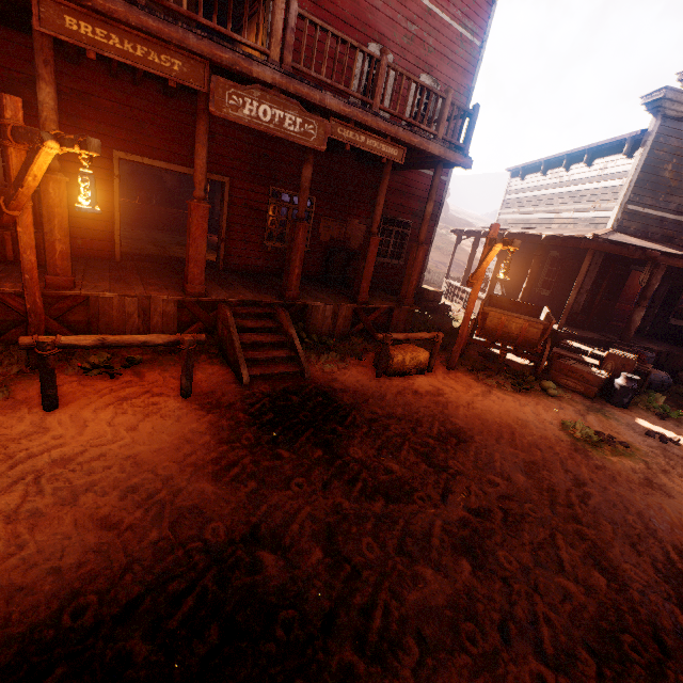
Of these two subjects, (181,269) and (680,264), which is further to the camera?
(680,264)

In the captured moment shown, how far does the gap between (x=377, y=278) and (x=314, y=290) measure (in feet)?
13.1

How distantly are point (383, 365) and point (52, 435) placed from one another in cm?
512

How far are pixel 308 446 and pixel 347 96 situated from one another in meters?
9.51

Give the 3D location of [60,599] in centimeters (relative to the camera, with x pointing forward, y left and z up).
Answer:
(234, 193, -176)

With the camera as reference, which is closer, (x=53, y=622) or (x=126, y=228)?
(x=53, y=622)

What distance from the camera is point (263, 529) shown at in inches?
124

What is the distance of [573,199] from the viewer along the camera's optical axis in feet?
43.1

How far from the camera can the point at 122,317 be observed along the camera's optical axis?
229 inches

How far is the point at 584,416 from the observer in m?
7.09

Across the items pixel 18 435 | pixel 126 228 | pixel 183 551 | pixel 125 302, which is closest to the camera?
pixel 183 551

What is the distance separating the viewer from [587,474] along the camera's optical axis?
5.05 meters

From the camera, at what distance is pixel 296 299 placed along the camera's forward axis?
7.64 metres

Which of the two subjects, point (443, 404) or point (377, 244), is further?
point (377, 244)

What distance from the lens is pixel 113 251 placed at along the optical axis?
7.82 m

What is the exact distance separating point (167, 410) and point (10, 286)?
308cm

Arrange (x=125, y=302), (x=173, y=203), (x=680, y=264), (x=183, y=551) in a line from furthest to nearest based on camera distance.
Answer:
1. (x=173, y=203)
2. (x=680, y=264)
3. (x=125, y=302)
4. (x=183, y=551)

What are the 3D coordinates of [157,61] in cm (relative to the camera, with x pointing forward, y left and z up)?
(466, 251, 383)

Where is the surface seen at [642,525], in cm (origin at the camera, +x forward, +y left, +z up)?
(421, -372, -227)

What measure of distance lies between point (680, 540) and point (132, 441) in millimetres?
6560

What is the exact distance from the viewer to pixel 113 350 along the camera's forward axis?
5.89 metres

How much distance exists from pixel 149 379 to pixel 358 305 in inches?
193

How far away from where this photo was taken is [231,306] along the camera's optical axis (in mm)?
6727
